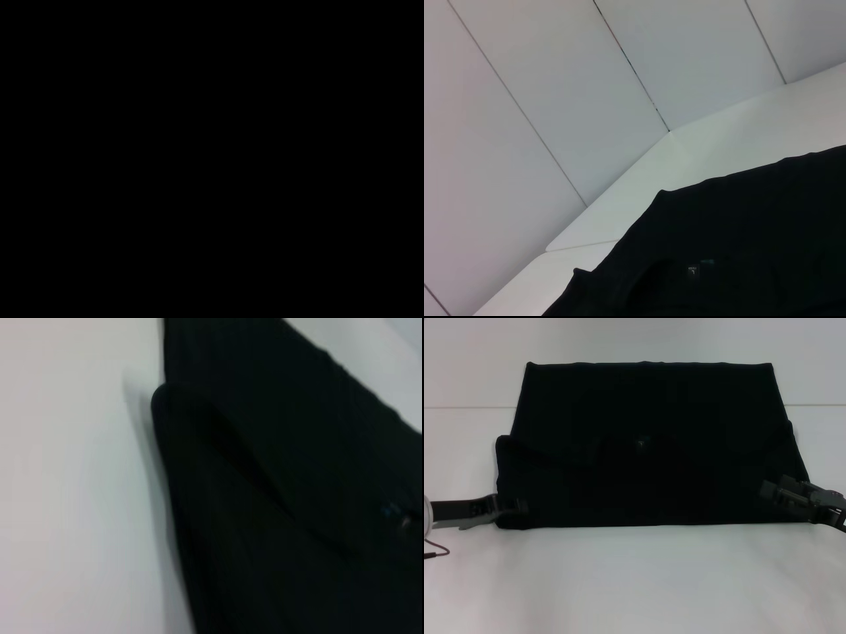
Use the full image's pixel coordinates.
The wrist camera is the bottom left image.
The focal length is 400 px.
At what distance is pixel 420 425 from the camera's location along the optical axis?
683mm

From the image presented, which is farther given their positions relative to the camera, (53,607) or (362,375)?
(362,375)

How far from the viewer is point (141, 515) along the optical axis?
201mm

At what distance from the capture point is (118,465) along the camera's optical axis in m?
0.207

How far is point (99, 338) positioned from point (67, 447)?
8.8 centimetres

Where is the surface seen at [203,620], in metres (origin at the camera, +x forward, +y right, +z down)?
(0.196, -0.001, 0.069)

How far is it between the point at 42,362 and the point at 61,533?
0.094 m

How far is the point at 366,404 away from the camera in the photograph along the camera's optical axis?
53.6 centimetres

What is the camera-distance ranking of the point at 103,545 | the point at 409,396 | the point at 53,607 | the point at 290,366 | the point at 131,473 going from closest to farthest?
the point at 53,607 → the point at 103,545 → the point at 131,473 → the point at 290,366 → the point at 409,396

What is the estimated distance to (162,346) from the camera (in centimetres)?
28.8

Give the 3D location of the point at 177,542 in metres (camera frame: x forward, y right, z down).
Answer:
(0.209, -0.015, 0.034)

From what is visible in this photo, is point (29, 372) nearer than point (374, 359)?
Yes

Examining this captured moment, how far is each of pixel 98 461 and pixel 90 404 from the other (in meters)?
0.035

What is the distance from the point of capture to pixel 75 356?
224 millimetres

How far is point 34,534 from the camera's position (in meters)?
0.161

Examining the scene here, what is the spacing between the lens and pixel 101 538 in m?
0.180

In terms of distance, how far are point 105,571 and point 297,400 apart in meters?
0.292
